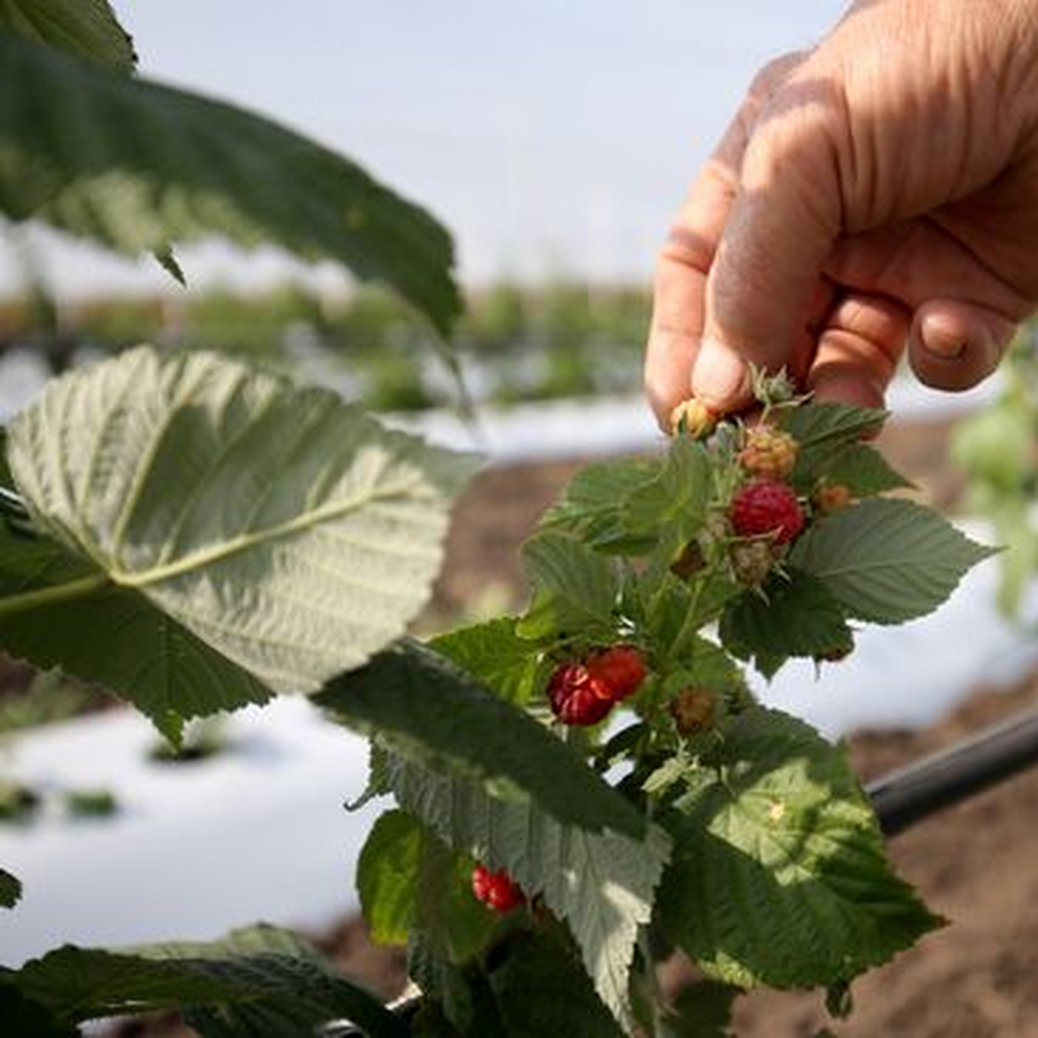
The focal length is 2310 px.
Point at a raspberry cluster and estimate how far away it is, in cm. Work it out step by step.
Location: (595, 685)
Edges: (552, 708), (640, 657)
Size in the image = sqrt((640 - 552)**2 + (708 - 657)**2) = 102 px
Physical size ~ 2.3 cm
Depth = focal length * physical size / size in the image = 2310 * 2.3 / 102 = 52.1 cm
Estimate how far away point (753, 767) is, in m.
0.541
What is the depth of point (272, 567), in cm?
42.6
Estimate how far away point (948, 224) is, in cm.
76.4
